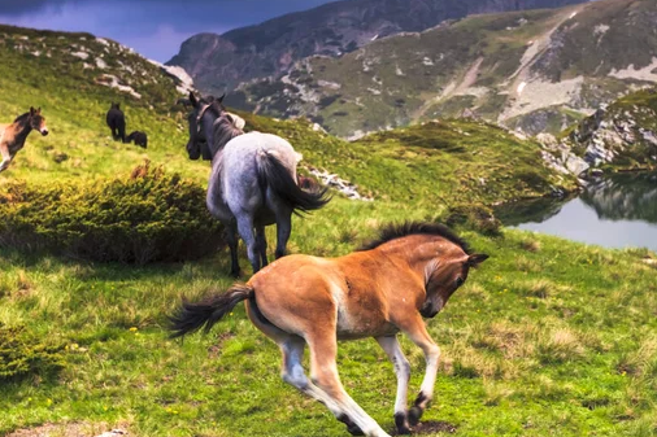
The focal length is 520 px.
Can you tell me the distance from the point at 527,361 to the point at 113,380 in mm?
7207

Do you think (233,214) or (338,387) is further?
(233,214)

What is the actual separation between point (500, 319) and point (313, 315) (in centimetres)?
767

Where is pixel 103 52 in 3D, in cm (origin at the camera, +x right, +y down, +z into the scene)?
(-2426, -1789, 5519)

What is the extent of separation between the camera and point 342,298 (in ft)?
20.4

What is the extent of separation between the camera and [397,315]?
6.59m

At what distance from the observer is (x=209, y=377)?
338 inches

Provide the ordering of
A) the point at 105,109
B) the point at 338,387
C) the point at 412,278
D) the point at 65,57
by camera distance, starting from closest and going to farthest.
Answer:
the point at 338,387
the point at 412,278
the point at 105,109
the point at 65,57

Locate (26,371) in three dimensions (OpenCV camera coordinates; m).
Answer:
(-4.78, 2.43, 8.10)

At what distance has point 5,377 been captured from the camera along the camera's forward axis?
26.2ft

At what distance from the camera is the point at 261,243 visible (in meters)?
11.9

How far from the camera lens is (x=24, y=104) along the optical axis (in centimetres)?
3742

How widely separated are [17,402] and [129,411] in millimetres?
1742

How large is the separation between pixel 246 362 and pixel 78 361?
9.41 ft

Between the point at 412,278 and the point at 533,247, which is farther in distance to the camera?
the point at 533,247

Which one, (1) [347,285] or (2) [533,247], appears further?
(2) [533,247]

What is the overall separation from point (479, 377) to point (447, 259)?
2.50m

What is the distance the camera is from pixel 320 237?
1690cm

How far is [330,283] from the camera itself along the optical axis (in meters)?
6.18

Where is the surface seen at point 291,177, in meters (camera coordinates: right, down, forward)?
(-0.80, -0.89, 11.09)

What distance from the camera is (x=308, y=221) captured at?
18883 millimetres

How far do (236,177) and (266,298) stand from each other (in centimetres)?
587

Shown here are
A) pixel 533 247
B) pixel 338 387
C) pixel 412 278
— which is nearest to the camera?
pixel 338 387
